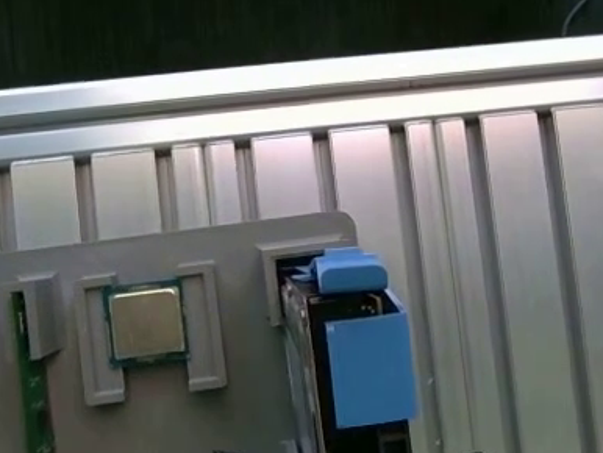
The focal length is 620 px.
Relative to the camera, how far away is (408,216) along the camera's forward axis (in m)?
0.314

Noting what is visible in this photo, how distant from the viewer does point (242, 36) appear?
1113 mm

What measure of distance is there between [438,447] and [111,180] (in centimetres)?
20.9

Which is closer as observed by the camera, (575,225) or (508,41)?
(575,225)

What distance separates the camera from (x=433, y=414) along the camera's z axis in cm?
31.0

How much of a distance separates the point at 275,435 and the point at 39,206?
0.158 m

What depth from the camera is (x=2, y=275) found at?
0.292 metres

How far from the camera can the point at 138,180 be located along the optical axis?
0.304m

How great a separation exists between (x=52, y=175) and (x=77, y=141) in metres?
0.021

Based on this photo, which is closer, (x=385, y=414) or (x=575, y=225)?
(x=385, y=414)

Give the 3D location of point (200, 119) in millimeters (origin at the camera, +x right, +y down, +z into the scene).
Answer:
(-50, -53, 307)

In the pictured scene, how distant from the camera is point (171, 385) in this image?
0.966ft

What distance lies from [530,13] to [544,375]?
1.016m

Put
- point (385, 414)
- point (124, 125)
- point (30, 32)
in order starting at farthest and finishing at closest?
point (30, 32), point (124, 125), point (385, 414)

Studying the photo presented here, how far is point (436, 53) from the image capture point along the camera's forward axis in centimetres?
31.6

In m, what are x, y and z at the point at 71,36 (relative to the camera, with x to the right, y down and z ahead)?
(-0.413, -0.341, 1.098)

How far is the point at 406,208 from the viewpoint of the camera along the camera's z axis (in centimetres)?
31.4
